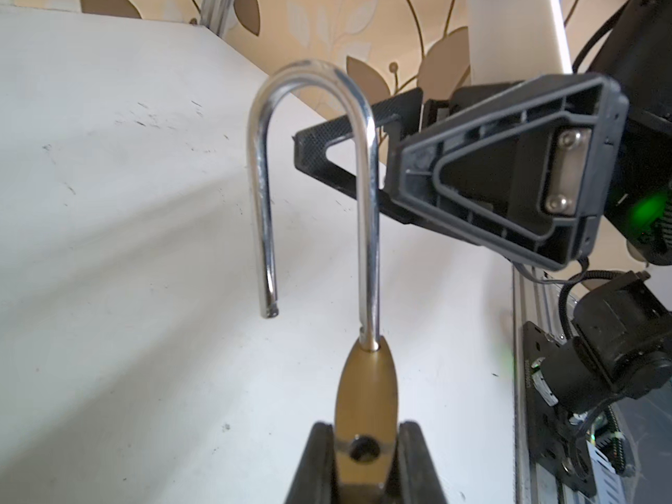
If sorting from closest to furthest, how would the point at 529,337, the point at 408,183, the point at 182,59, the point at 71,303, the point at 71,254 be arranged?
1. the point at 408,183
2. the point at 71,303
3. the point at 71,254
4. the point at 529,337
5. the point at 182,59

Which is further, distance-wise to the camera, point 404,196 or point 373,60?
point 373,60

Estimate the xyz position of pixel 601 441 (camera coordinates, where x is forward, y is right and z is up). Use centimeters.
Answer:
(37.0, 29.9, -19.9)

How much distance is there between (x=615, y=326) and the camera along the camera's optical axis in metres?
0.302

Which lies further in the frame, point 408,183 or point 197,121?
point 197,121

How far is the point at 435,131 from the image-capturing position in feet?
0.324

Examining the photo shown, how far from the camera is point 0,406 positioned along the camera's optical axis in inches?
7.50

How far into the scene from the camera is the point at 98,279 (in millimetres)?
255

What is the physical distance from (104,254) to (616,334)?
1.415ft

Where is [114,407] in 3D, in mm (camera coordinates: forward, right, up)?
(210, -123, -81)

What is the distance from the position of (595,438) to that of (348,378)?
42.5cm

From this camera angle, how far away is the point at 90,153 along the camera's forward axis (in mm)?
329

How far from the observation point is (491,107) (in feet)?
0.340

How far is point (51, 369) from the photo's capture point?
0.687 feet

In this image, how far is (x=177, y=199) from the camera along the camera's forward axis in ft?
1.107

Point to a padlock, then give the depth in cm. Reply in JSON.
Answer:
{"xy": [365, 375], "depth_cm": 10.1}

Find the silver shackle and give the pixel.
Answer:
(368,176)

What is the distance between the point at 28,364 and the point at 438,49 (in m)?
0.622

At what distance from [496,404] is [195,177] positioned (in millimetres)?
373
